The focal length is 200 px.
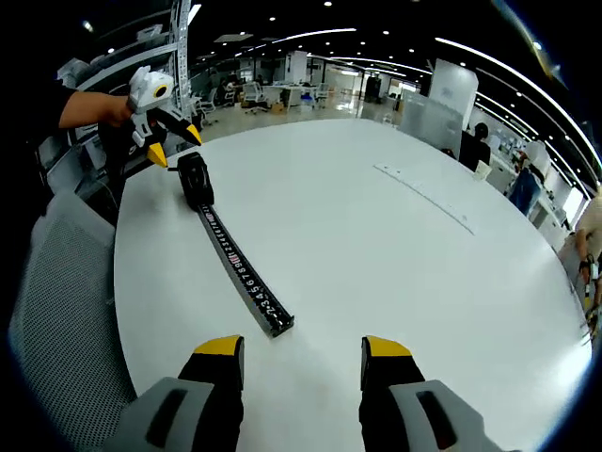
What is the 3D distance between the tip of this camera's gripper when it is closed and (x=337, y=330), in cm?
7.2

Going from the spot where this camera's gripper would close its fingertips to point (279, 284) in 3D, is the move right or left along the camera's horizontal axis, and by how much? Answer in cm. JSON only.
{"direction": "left", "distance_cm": 3.1}

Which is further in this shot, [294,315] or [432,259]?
[432,259]

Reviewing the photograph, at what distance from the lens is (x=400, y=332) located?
0.18 m

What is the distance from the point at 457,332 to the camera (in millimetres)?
170

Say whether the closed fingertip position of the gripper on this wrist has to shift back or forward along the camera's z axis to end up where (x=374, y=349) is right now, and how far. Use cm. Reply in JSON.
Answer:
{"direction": "back", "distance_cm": 4.3}

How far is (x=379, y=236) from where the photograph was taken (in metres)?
0.28

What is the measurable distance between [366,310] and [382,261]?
7.6cm

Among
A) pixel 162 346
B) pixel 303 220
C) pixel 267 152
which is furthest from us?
pixel 267 152

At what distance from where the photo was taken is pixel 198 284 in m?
0.21

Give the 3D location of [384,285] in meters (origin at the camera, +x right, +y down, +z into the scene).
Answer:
(0.097, 0.055, 0.221)

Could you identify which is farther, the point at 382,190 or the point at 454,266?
the point at 382,190

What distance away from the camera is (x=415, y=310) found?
197 millimetres

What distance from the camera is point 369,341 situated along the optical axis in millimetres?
90

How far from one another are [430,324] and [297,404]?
0.552ft

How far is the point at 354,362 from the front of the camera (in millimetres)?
161

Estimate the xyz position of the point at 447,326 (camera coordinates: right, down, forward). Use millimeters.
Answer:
(174, 105, 178)

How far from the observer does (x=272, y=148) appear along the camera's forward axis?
49.1cm

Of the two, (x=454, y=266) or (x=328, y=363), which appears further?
(x=454, y=266)

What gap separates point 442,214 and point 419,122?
0.87 metres

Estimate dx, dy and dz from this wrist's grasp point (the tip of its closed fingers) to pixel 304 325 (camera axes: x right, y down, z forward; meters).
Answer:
(-0.004, 0.025, 0.062)

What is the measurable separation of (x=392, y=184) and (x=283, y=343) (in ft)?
1.23

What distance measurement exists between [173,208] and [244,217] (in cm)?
15.0

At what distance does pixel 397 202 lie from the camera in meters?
0.34

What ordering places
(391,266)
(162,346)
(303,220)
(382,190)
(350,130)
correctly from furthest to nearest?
(350,130)
(382,190)
(303,220)
(391,266)
(162,346)

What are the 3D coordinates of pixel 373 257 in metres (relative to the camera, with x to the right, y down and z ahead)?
(0.092, 0.024, 0.250)

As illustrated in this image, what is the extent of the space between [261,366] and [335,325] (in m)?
0.09
